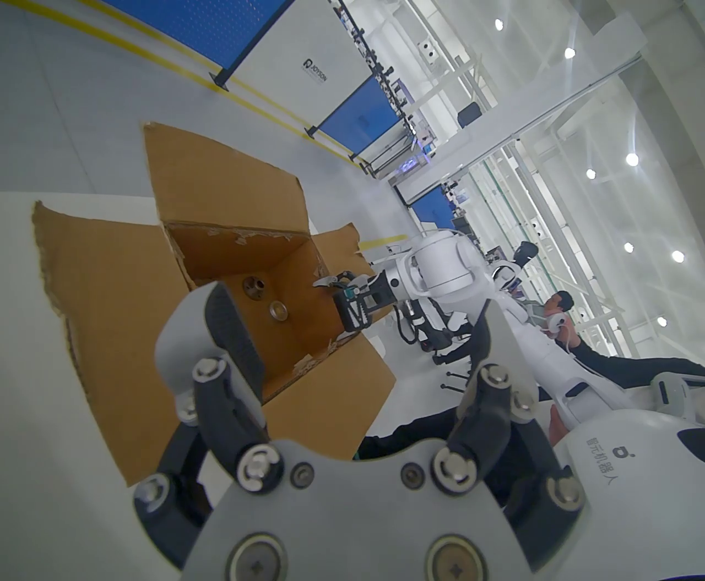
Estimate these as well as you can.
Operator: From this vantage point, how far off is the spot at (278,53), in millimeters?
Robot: ~2041 mm.
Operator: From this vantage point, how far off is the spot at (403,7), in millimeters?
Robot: ~3914 mm.
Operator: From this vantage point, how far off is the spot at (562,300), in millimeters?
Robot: ~2601 mm.
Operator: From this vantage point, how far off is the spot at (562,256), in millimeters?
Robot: ~5000 mm.
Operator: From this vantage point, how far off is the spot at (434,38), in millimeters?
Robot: ~4203 mm.
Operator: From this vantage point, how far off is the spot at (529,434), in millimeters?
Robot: ~71 mm.
